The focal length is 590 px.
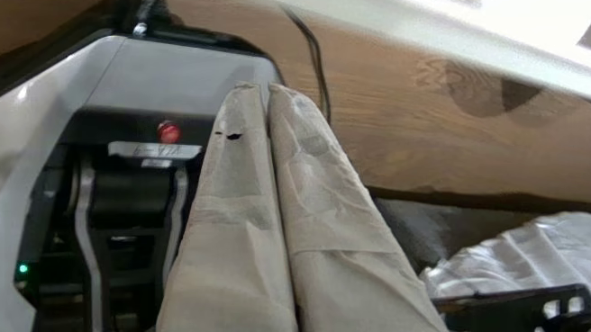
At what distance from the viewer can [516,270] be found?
124.4cm

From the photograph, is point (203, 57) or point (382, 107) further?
point (382, 107)

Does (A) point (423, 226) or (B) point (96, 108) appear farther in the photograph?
(A) point (423, 226)

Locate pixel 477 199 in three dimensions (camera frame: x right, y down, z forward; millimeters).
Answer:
(516, 93, 1782)

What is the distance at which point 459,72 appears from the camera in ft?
4.677

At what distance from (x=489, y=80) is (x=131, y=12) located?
105.7 centimetres

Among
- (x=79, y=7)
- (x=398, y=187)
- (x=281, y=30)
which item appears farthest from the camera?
(x=398, y=187)

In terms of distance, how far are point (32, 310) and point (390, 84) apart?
2.860 feet

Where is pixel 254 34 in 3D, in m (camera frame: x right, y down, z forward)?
(-0.076, -0.239, 1.057)

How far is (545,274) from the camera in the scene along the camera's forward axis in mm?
1260

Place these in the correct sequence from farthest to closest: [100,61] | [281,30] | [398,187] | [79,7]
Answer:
[398,187] → [281,30] → [79,7] → [100,61]

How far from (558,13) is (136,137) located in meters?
0.589

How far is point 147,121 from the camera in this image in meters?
0.731

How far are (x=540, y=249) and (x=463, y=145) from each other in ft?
1.160

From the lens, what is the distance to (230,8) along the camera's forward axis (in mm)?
1000

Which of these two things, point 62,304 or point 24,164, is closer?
point 24,164

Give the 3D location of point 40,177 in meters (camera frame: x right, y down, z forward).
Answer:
(-0.320, 0.016, 0.701)

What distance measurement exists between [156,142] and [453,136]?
993 millimetres

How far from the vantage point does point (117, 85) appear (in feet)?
2.236

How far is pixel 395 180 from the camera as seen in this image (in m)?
1.532

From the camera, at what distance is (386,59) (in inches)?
50.06

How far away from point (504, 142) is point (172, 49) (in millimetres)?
1232

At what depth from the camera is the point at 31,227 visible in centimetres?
74.0
